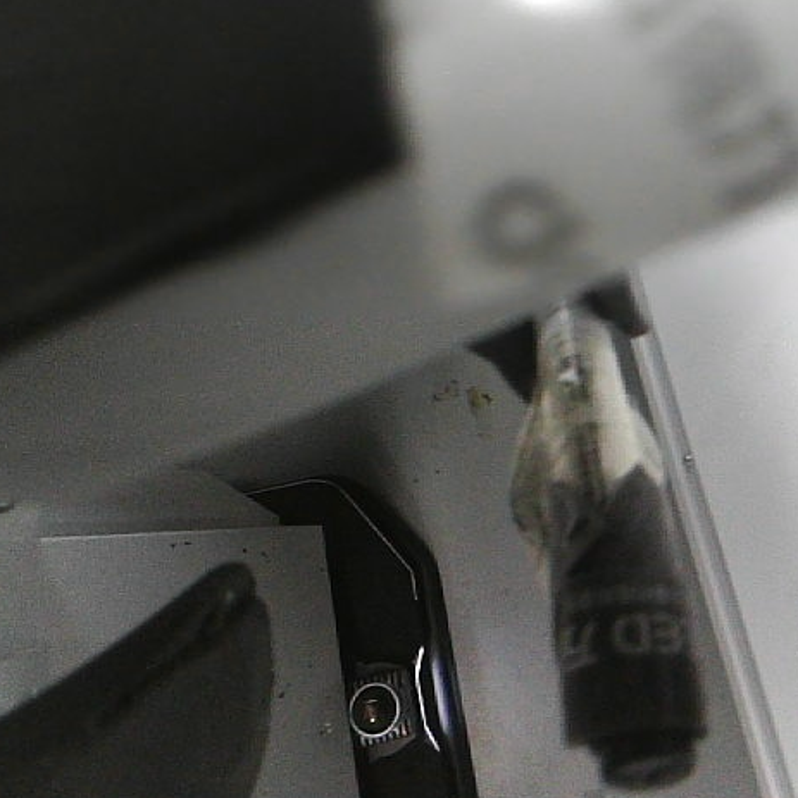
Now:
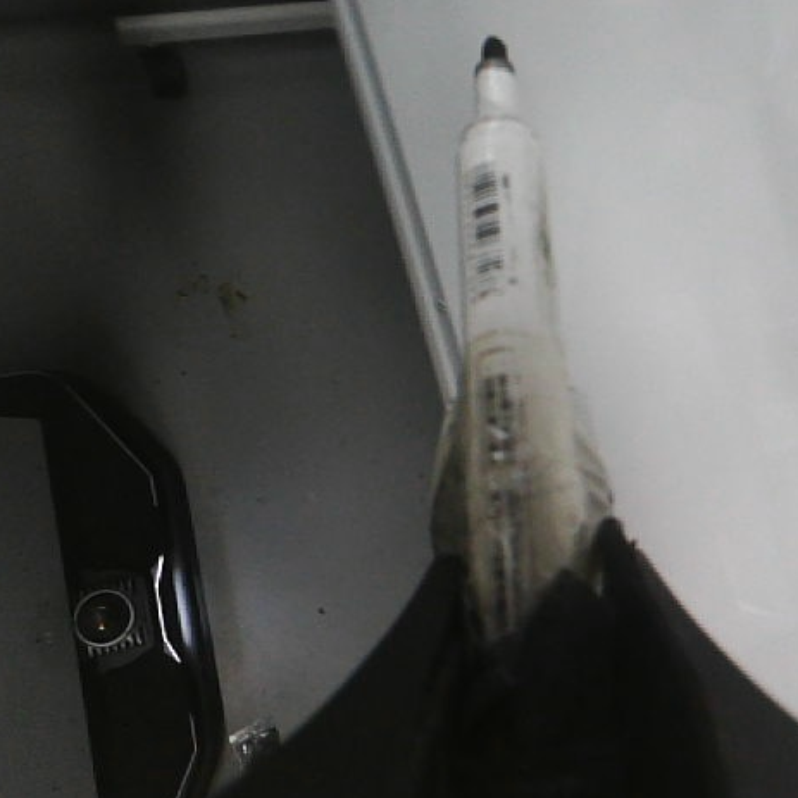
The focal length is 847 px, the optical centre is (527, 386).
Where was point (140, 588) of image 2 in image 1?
[404, 681]
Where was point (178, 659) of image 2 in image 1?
[438, 748]
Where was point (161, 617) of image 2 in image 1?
[422, 708]
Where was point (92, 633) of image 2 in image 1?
[365, 724]
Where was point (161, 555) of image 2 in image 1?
[420, 647]
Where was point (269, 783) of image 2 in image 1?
on the gripper
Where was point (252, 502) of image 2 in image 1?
[499, 595]
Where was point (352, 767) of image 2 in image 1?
on the gripper
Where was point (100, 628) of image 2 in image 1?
[372, 720]
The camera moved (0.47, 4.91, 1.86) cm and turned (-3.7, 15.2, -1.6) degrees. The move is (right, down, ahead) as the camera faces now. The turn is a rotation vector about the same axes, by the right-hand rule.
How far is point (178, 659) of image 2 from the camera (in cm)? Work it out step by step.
Match in image 1: (438, 748)
Lens distortion: small
Corrected for the turn = (438, 748) rotated by (3.7, -15.2, 1.6) degrees = (194, 701)
Shift in y = 701 - 659 = 42 px
Pixels from centre = 701 - 386 = 315 px
Depth = (focal length * move down - pixels from centre * move ahead) / shift = (847 * 4.91 - 315 * 1.86) / 42 = (4158.77 - 585.9) / 42 = 3572.87 / 42 = 85.1 cm
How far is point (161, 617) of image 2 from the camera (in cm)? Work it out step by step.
Match in image 1: (422, 708)
Lens distortion: small
Corrected for the turn = (422, 708) rotated by (3.7, -15.2, 1.6) degrees = (177, 661)
Shift in y = 661 - 617 = 44 px
Pixels from centre = 661 - 386 = 275 px
Depth = (focal length * move down - pixels from centre * move ahead) / shift = (847 * 4.91 - 275 * 1.86) / 44 = (4158.77 - 511.5) / 44 = 3647.27 / 44 = 82.9 cm
